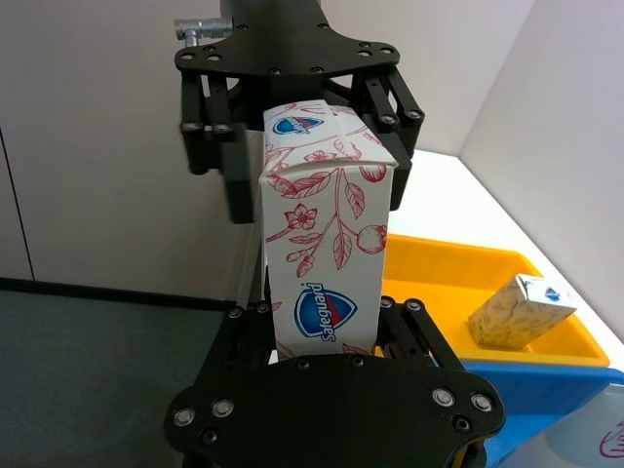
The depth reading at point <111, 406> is 946 mm.
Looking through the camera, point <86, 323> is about 1116 mm away.
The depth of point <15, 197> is 957 mm.
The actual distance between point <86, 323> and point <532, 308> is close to 1168 mm.
